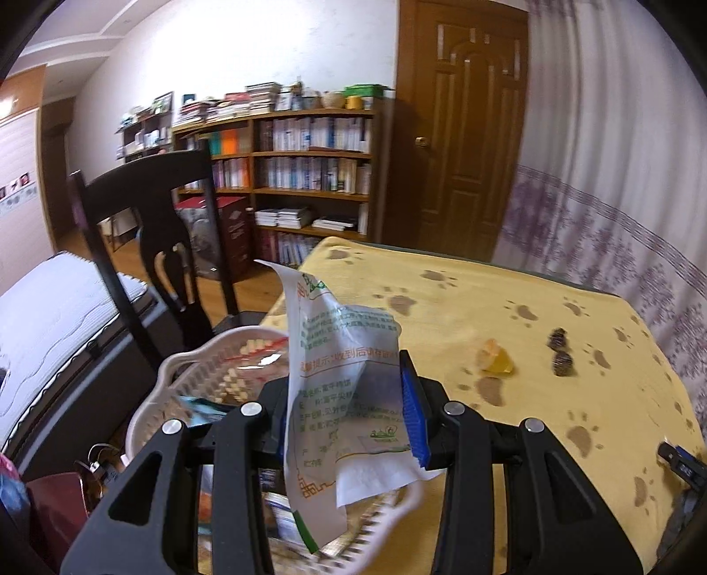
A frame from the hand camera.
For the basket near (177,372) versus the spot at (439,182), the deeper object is the spot at (439,182).
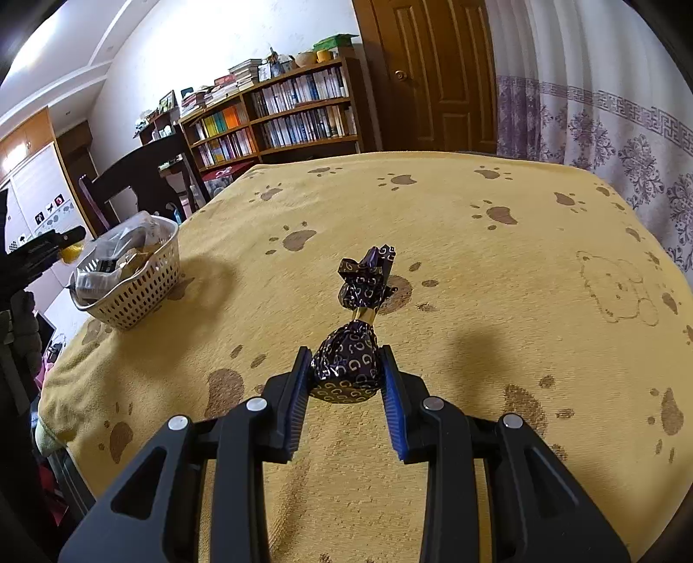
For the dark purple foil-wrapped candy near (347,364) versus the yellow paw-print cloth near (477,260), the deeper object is the yellow paw-print cloth.
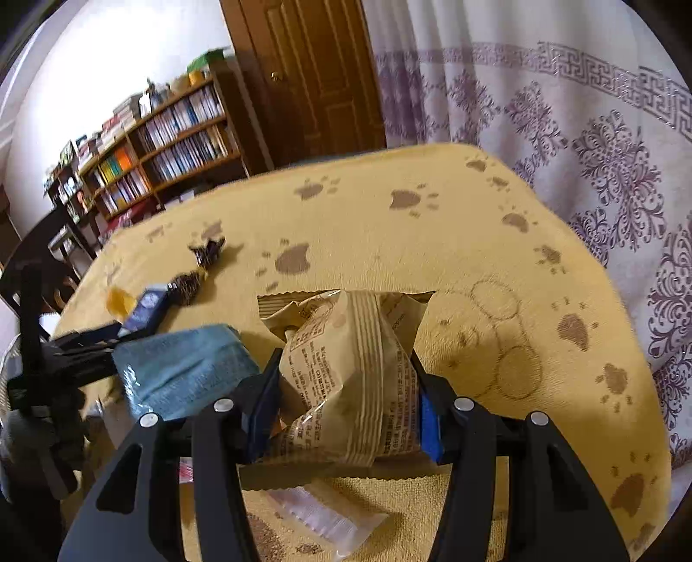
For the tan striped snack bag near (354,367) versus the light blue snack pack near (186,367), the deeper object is the light blue snack pack.
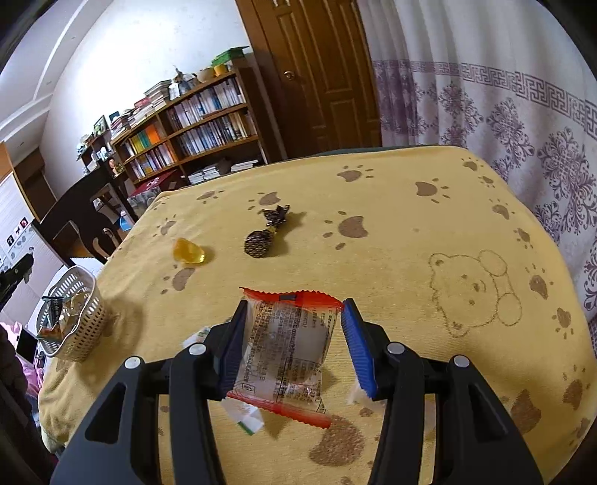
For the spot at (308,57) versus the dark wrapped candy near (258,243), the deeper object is the spot at (308,57).
